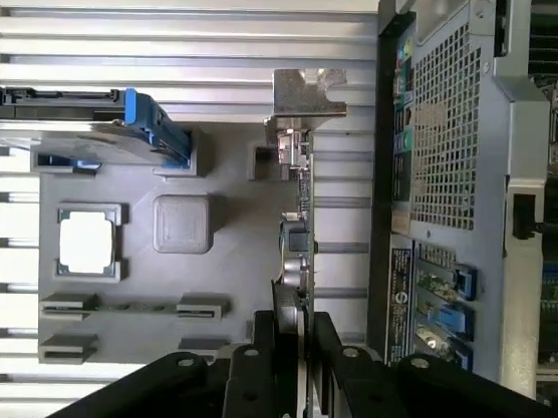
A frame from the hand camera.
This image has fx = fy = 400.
### Please report the distance between the lens and the gpu located at (298,229).
15.1 centimetres

### Which is the more distant of the surface at (466,172) and the surface at (26,174)?
The surface at (26,174)

### Looking at this photo, what's the depth of the surface at (10,94)?
17.8 centimetres

### Any idea how far the surface at (26,174) is from the gpu located at (298,229)?
29.1 centimetres

### Find the distance between the surface at (62,255) and the camera.
31.2 centimetres

### Please tell me the depth of the surface at (337,26) as seen from the camera.
33.6 centimetres

### What depth does the camera see the surface at (213,97) at?
33.7 centimetres

### Now find how far the surface at (62,255) is from the surface at (10,94).
17.0 centimetres

